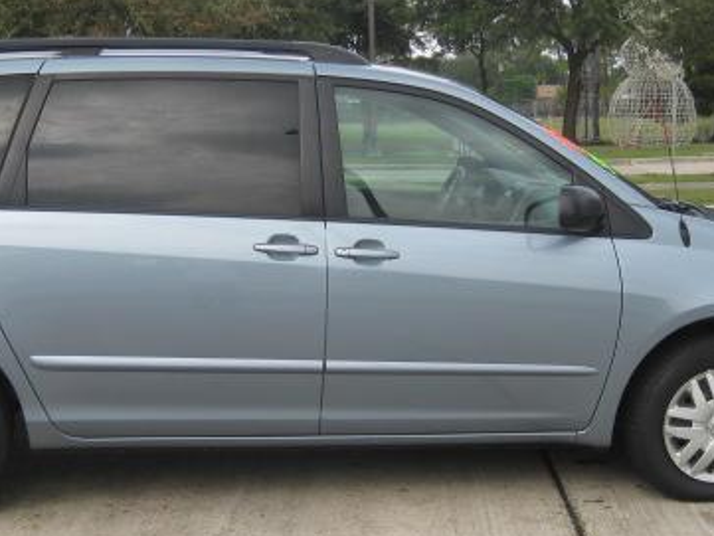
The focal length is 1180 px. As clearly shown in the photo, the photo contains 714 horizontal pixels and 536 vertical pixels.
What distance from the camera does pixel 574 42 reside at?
4431 centimetres

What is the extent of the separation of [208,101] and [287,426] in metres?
1.28

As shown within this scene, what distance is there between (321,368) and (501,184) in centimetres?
102

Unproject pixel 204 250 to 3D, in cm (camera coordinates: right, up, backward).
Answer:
(-56, 7, -434)

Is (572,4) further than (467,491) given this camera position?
Yes

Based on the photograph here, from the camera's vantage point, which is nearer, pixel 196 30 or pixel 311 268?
pixel 311 268

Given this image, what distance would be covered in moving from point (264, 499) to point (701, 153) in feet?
105

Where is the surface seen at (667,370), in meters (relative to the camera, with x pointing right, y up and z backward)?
(1.18, -0.39, -4.57)

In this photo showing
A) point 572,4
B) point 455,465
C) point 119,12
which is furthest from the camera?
point 572,4

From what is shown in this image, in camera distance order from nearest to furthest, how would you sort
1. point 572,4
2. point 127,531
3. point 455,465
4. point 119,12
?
point 127,531 → point 455,465 → point 119,12 → point 572,4

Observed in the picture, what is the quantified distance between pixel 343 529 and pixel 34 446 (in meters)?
1.22

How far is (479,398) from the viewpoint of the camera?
4527 millimetres

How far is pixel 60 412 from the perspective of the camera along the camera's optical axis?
440 cm

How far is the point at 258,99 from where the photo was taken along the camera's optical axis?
4.58 meters

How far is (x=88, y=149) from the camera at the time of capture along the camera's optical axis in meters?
4.45

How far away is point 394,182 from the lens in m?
4.58

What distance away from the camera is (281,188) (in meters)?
4.48

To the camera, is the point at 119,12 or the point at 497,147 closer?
the point at 497,147

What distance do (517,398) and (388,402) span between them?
1.61 feet

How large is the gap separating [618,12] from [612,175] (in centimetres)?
3815

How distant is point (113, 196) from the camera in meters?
4.41

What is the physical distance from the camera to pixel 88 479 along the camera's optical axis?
4947 millimetres

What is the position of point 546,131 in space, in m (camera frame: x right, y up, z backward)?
(0.75, 0.54, -4.77)
